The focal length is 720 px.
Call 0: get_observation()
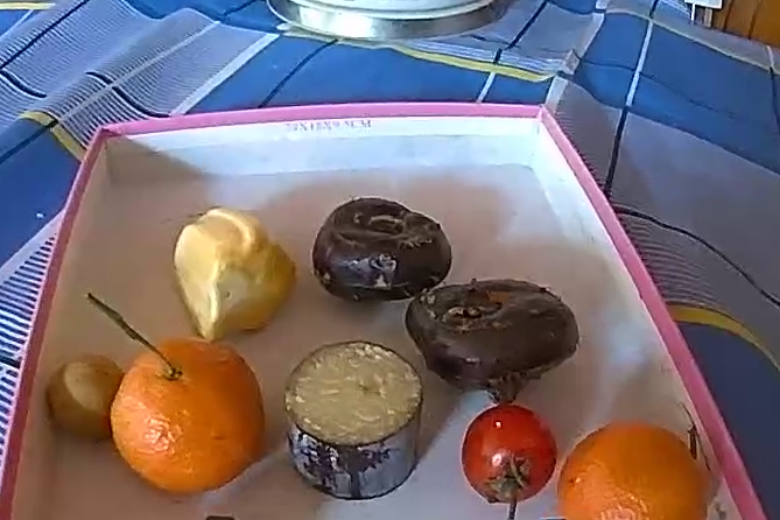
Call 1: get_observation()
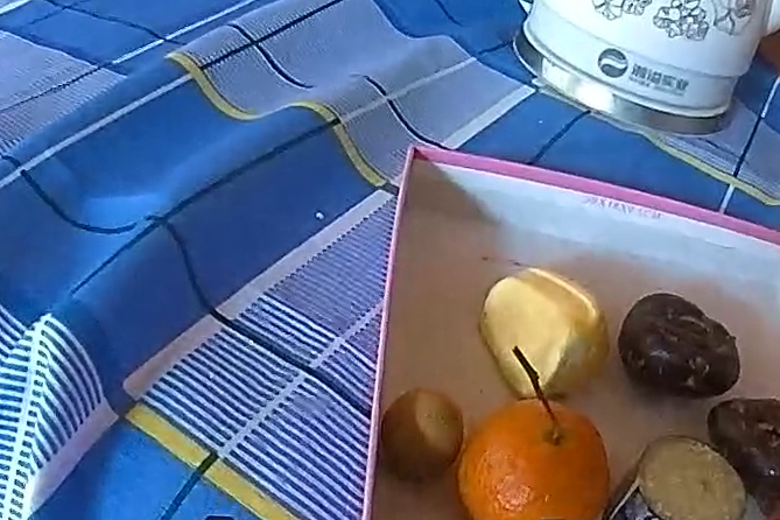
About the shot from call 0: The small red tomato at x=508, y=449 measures 1 in across.
